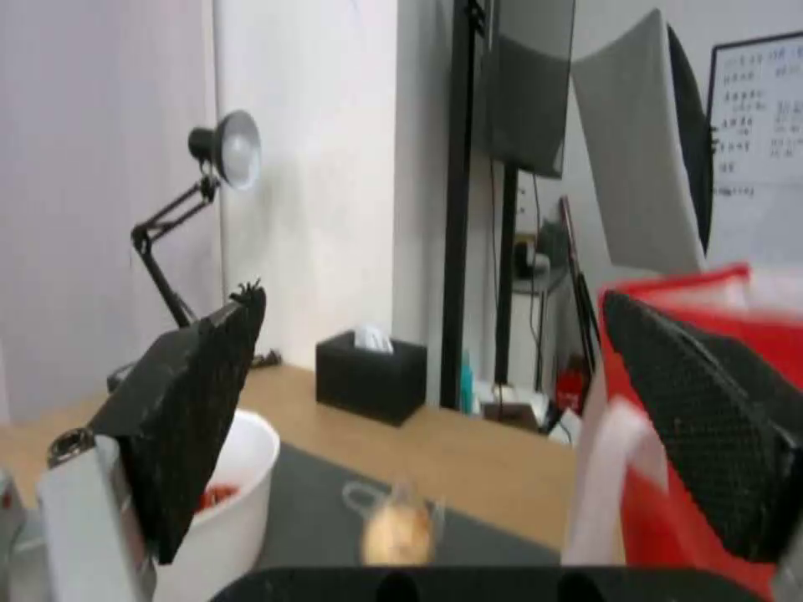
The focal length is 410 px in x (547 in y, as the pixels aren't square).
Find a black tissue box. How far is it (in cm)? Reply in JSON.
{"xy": [370, 376], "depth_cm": 78.8}
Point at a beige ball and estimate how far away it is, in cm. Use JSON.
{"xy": [398, 528], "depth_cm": 44.1}
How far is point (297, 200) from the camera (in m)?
0.996
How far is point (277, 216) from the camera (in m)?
1.029
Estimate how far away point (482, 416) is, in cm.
111.8
